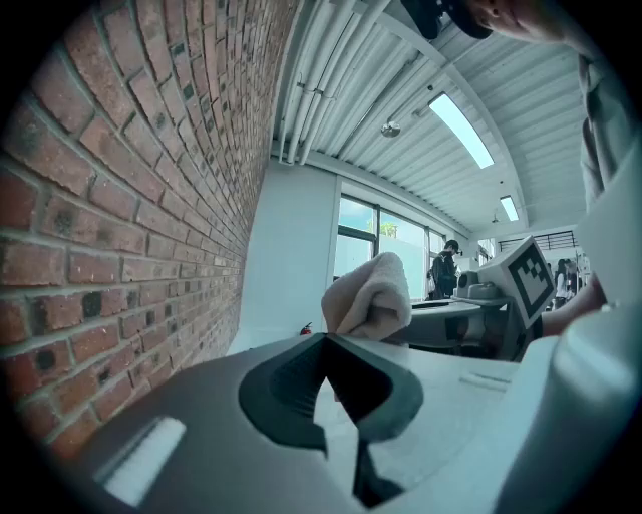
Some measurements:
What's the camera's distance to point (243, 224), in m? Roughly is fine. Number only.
1.22
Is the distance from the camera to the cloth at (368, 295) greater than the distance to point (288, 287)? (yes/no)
No.
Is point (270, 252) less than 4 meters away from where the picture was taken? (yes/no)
Yes.
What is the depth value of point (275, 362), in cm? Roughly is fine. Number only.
6
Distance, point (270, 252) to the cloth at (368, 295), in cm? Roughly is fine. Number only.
182
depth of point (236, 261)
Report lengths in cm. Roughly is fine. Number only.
120
